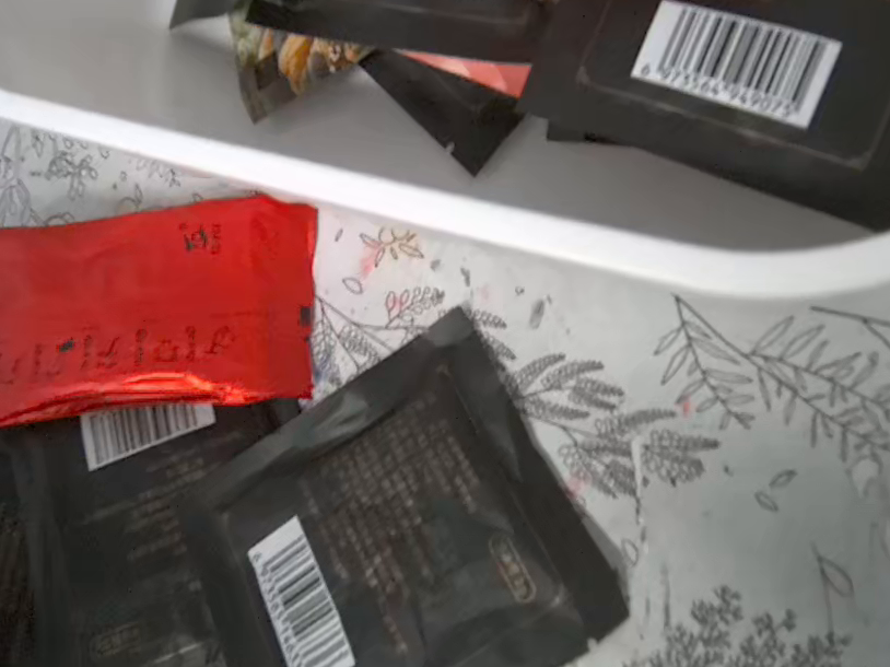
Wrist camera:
1. If paper is unrolled rightward across the image from beyond both, which of the barcode label located at 713,54 or the black barcoded sachet located at 407,577 vanishes under it first?
The black barcoded sachet
2. If the image is rotated 180 degrees, which side of the red sachet located at 160,304 does the barcode label located at 713,54 end up on: left or right?
Left
3. If someone pokes the left side of the red sachet located at 160,304 from the camera's perspective, does it slide closer or farther with respect to the black barcoded sachet located at 407,577?
Closer
4. Cutting away the image from the bottom up, is the barcode label located at 713,54 gone before the red sachet located at 160,304?
No
